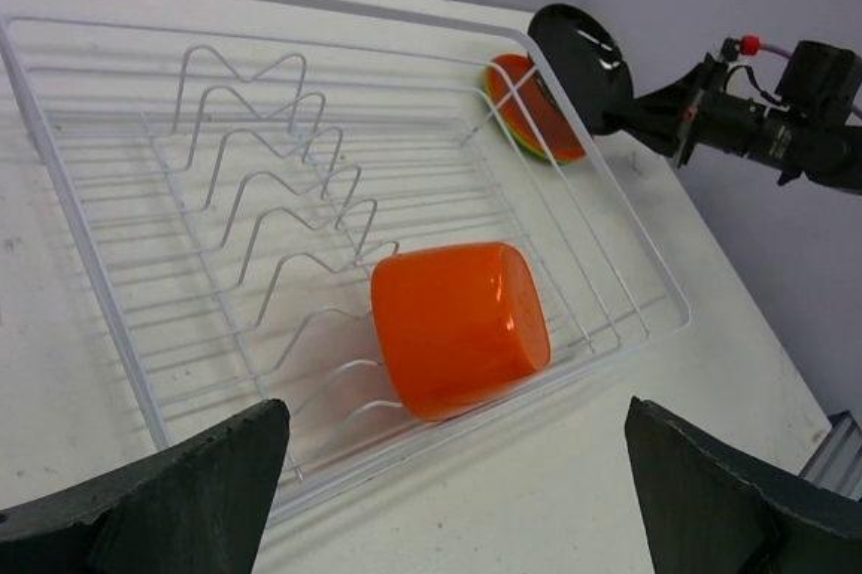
Input: If the image were rotated 180 degrees, which side would the rack @ 239,173 be on, left or right?
A: right
B: left
Output: A
Input: Suppose the rack @ 239,173 gets flicked horizontally so it leaves the picture as soon as possible. Does it go left or right?
A: right
B: left
Output: B
